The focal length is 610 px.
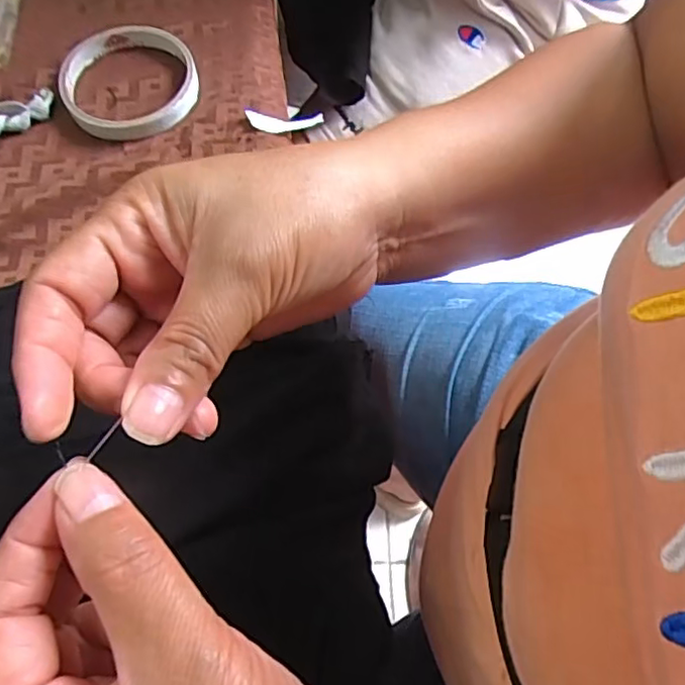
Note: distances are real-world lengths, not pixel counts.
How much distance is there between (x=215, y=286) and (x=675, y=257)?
13.1cm

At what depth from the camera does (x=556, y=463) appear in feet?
0.753

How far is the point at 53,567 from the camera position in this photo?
15.0cm

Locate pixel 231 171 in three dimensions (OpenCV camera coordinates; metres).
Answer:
(-0.033, -0.051, 0.182)

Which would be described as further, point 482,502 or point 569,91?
point 482,502

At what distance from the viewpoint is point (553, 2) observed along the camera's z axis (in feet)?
1.840

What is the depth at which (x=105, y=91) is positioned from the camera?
0.389 meters

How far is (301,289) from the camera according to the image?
179 millimetres

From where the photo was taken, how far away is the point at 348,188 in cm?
18.8

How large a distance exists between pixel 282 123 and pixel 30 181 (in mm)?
155

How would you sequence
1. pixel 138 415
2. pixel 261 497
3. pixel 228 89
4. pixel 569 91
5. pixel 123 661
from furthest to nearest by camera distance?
1. pixel 228 89
2. pixel 261 497
3. pixel 569 91
4. pixel 138 415
5. pixel 123 661

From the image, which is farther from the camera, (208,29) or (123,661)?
(208,29)

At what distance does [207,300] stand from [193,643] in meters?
0.085

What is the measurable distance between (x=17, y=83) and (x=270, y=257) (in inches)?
12.66

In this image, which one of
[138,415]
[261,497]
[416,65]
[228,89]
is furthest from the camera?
[416,65]

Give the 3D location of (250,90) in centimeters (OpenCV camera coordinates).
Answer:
(-5.9, -16.1, 39.1)

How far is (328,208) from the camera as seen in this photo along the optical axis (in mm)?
181

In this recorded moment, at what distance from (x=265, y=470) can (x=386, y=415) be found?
0.241 metres

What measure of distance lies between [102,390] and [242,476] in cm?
12.2

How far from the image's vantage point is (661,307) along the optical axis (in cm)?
17.5

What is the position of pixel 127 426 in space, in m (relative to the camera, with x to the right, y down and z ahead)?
(-0.054, 0.021, 0.154)

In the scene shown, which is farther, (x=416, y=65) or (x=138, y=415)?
(x=416, y=65)

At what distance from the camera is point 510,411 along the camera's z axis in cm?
29.7
